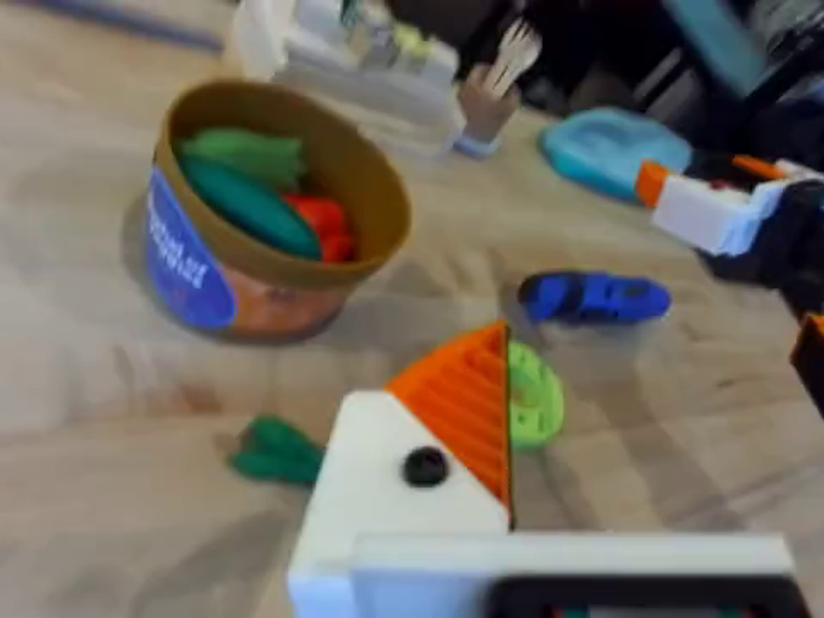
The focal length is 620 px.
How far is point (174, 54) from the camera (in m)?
0.48
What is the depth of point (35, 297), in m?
0.32
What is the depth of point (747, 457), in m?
0.67
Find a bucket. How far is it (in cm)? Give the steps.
Position in the image: (239, 289)
Edges: (150, 191), (404, 239)
Apparent span = √((404 - 150)² + (239 - 191)²) = 258 px
Actual span ≈ 13.4 cm
Depth = focal length × actual span / apparent span = 620 × 13.4 / 258 = 32.2 cm
